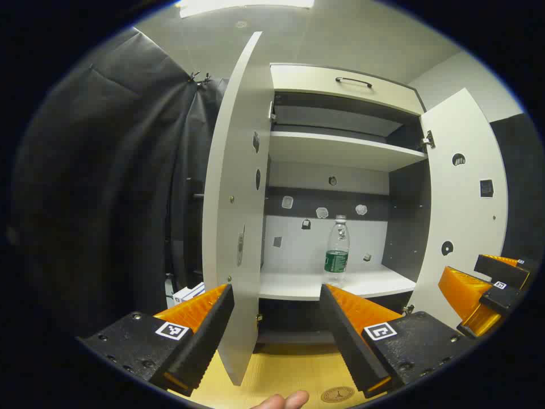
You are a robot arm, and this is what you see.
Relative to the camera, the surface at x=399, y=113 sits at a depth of 0.403 metres.
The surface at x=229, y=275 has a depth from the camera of 0.163 metres.
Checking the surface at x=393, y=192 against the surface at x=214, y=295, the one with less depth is the surface at x=214, y=295.
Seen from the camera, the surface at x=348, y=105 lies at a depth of 0.445 metres.
